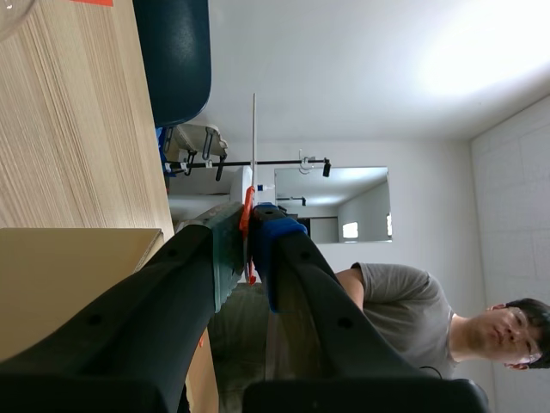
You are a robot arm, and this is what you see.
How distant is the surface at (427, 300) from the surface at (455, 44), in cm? 109.7 cm
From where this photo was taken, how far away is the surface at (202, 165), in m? 1.846 m
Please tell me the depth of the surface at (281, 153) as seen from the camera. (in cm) 250.2 cm
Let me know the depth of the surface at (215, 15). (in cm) 121.5 cm
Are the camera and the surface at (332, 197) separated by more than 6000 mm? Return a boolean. False
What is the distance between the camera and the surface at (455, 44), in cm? 138.6 cm
